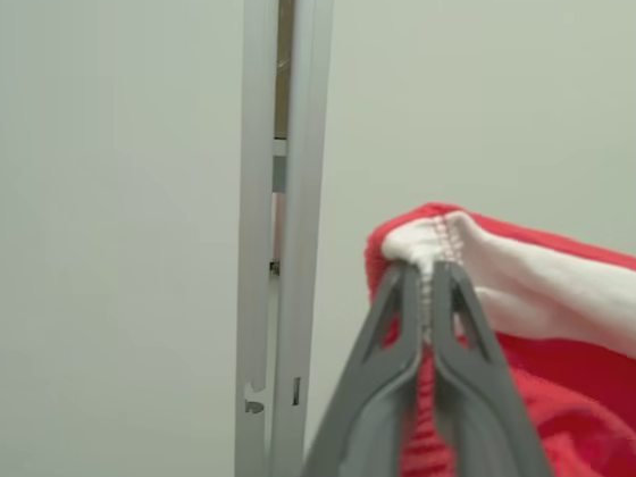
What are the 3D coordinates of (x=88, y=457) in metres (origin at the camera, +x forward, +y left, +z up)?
(0.566, 0.218, -0.211)

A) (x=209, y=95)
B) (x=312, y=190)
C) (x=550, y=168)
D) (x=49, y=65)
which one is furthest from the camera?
(x=550, y=168)

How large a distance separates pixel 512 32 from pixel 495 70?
0.163 ft

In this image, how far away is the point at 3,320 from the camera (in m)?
0.52

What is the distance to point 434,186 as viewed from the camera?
631 millimetres

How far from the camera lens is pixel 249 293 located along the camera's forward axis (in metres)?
0.59

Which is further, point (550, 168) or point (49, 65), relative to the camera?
point (550, 168)

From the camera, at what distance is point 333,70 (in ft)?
1.86

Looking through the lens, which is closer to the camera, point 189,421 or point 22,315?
point 22,315

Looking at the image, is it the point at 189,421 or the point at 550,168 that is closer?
the point at 189,421

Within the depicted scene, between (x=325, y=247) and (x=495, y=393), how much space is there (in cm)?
53.5

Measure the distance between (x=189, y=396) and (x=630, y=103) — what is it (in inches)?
26.30

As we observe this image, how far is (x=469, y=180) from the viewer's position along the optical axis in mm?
648

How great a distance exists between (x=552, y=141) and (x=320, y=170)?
1.029 ft

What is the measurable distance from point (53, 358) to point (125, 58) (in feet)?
0.90

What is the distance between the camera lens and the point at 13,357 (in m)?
0.53

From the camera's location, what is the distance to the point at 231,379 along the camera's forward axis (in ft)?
1.97

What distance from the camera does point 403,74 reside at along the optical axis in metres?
0.59

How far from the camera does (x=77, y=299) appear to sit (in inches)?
21.04

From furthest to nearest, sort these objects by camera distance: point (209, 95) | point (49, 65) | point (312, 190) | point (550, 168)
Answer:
point (550, 168)
point (312, 190)
point (209, 95)
point (49, 65)

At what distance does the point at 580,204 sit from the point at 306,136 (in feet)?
1.31

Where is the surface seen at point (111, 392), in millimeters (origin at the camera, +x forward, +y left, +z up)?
(561, 193, -147)

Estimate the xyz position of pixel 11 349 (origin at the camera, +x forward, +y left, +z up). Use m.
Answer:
(0.525, 0.264, -0.097)
